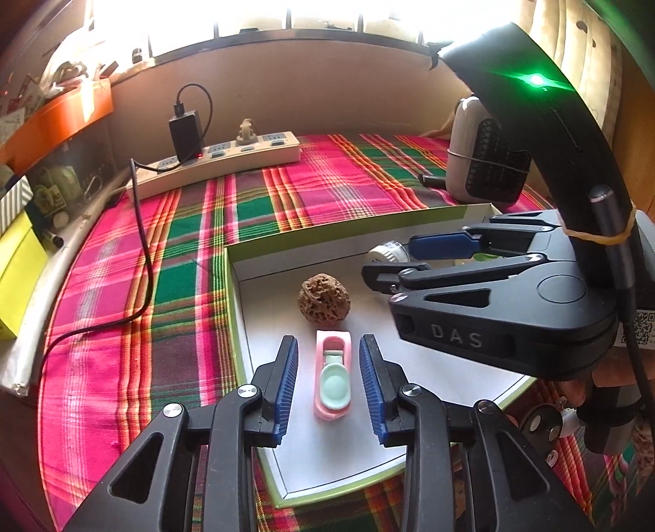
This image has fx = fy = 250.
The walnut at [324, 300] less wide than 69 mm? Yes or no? Yes
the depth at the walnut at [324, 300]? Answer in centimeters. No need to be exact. Approximately 14 cm
